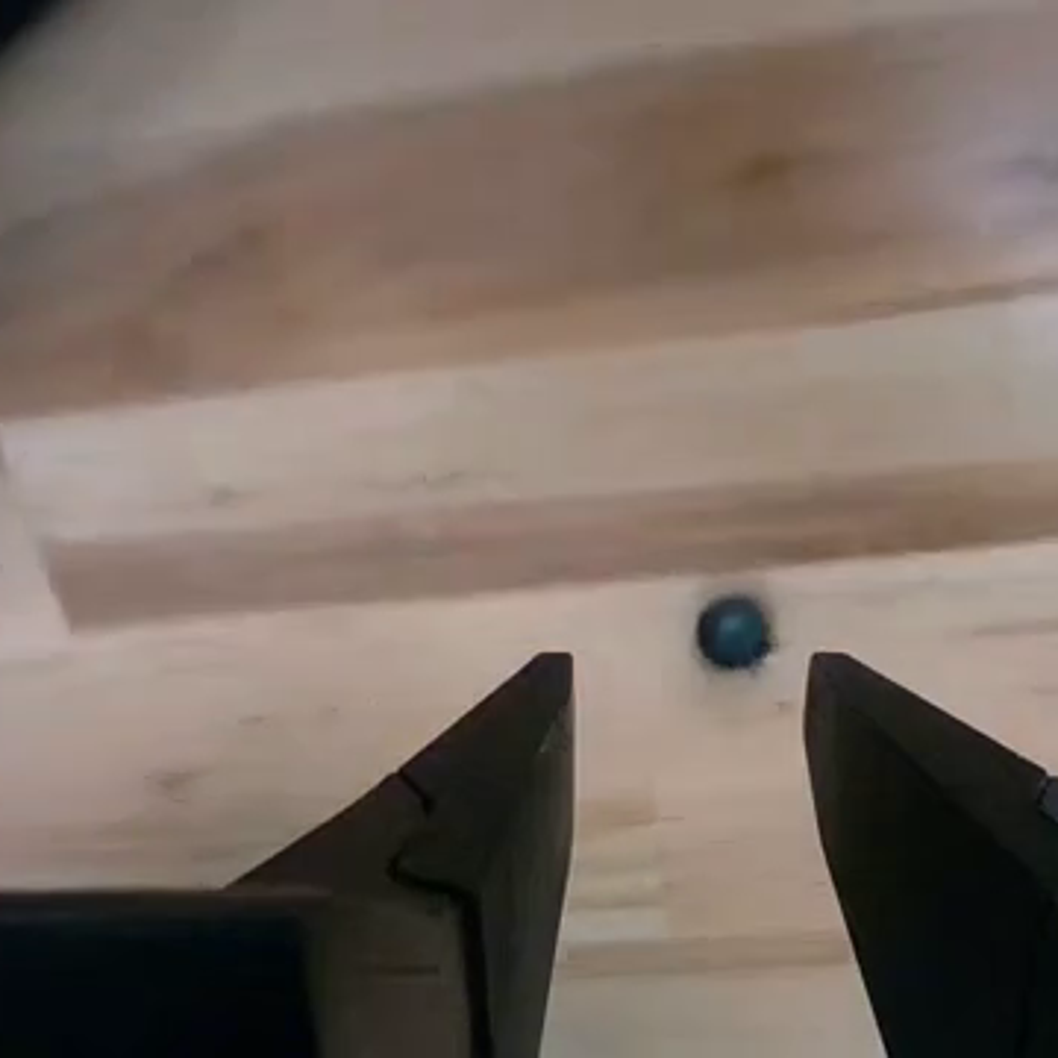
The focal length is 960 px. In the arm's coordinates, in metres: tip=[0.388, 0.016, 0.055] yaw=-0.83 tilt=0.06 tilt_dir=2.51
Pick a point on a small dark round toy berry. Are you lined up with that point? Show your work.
Small dark round toy berry: pixel (736, 618)
Where the gripper would land: (698, 510)
Error right in the picture ≈ 0.007 m
Error up in the picture ≈ -0.019 m
Picture right, in the arm's axes = (cos(yaw), sin(yaw)) = (cos(-0.83), sin(-0.83)) = (0.675, -0.738)
Picture up, in the arm's axes = (-sin(yaw), cos(yaw)) = (0.738, 0.675)
Move = error right × picture right + error up × picture up = 0.007 × (0.675, -0.738) + (-0.019) × (0.738, 0.675) = (-0.009, -0.018) m
Goal = tip + move = (0.388, 0.016) + (-0.009, -0.018) = (0.379, -0.002) m
Length of the move = √((-0.009)² + (-0.018)²) = 0.02012 m
Lined up (within 0.02 m)? 0.02012 ≥ 0.02, so no
